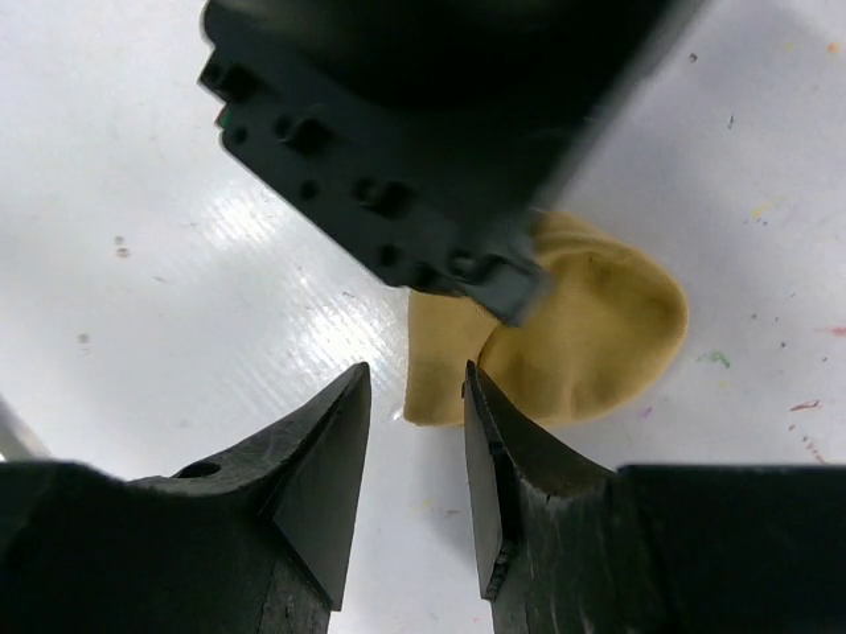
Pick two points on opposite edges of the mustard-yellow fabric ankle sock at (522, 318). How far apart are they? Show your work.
Real size ≈ 8.9 cm
Edges: (409, 318), (686, 318)
Size in the image = 686 − 409 = 277 px
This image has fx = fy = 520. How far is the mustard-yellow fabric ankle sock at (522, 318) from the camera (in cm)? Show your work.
Distance = focal length × real size / size in the image = 520 × 8.9 / 277 = 16.7 cm
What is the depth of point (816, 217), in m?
0.17
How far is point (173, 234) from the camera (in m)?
0.20
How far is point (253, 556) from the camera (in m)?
0.06
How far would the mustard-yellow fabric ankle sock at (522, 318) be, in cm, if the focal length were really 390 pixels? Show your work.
Distance = focal length × real size / size in the image = 390 × 8.9 / 277 = 12.5 cm
